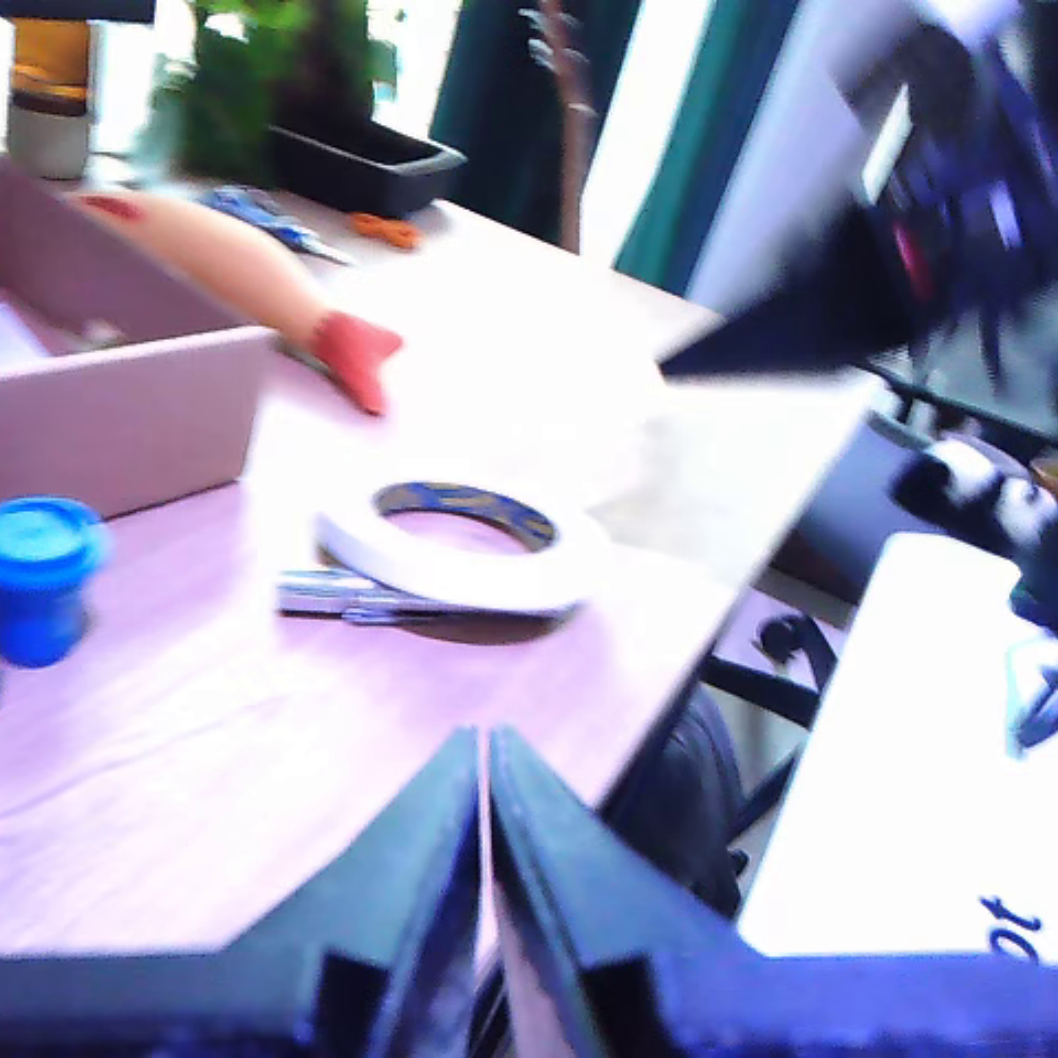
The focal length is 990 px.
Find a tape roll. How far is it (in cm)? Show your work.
Position in the image: (549, 578)
Edge pixels: (319, 526), (599, 563)
Span in pixels = sqrt((599 - 319)^2 + (563 - 526)^2) = 282 px
Actual span: about 11.0 cm
Distance from the camera = focal length * actual span / span in pixels = 990 * 11.0 / 282 = 38.6 cm
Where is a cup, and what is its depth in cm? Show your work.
Position in the image: (34, 549)
Edge pixels: (19, 499), (68, 653)
Span in pixels = sqrt((68 - 19)^2 + (653 - 499)^2) = 162 px
Actual span: about 4.9 cm
Distance from the camera = focal length * actual span / span in pixels = 990 * 4.9 / 162 = 29.9 cm
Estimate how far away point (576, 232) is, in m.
1.122
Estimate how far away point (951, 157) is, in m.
0.345
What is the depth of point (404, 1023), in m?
0.079
